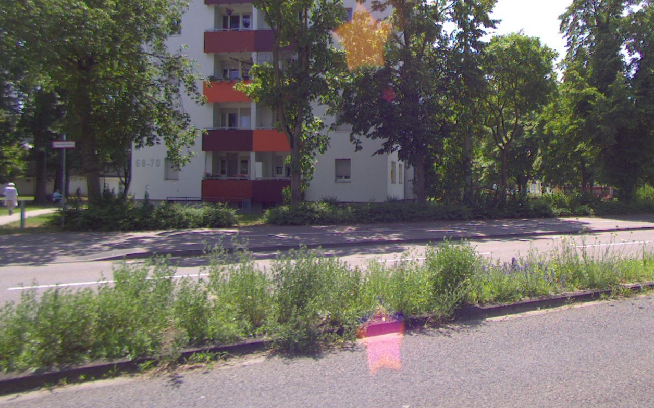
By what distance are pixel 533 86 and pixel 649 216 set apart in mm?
7983

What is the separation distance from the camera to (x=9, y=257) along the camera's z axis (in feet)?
37.1

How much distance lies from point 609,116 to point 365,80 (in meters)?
13.8

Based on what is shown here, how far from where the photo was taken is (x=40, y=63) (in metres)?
18.2

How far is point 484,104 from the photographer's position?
1073 inches

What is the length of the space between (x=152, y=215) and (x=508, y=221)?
490 inches

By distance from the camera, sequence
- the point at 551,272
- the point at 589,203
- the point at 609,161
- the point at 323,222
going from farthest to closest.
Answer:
the point at 609,161 > the point at 589,203 > the point at 323,222 > the point at 551,272

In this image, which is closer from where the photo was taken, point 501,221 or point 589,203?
point 501,221

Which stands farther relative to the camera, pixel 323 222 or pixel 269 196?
pixel 269 196

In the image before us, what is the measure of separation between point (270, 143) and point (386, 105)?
10021 mm

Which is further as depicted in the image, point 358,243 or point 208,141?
point 208,141

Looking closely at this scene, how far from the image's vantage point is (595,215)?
22079 mm

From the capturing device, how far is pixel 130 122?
61.2 feet

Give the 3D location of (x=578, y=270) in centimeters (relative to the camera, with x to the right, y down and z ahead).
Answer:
(347, 89, 677)

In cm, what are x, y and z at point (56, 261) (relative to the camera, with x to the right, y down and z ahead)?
(-534, 108, 1112)

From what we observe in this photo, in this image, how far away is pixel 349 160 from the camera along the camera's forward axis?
1098 inches

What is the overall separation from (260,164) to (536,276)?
2369 centimetres

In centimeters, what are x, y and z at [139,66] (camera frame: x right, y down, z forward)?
(-639, -457, 1847)

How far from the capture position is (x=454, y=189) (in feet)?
74.2

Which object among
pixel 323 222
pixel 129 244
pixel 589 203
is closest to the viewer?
pixel 129 244

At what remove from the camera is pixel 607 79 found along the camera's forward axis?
2662cm

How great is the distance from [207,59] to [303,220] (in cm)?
1525

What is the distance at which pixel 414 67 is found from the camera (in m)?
19.4
